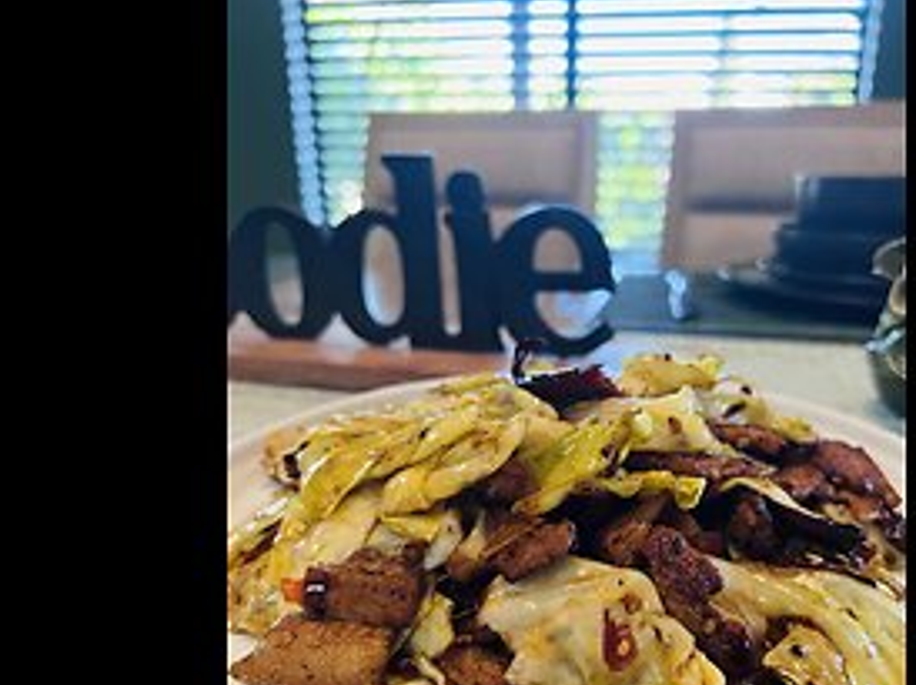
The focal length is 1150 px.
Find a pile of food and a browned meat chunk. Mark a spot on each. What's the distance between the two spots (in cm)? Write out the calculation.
Pile of food: at (583, 596), depth ≈ 35.2 cm
Browned meat chunk: at (319, 663), depth ≈ 35.0 cm
Difference across the image ≈ 8.3 cm
Depth difference = 35.2 - 35.0 = 0.2 cm
Straight-line distance = √(difference across the image² + depth difference²) = √(8.3² + 0.2²) = 8.3 cm
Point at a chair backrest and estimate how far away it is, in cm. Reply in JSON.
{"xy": [763, 172], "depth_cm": 146.1}
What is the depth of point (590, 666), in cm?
34.4
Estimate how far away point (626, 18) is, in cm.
168.3
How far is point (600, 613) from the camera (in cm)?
34.6
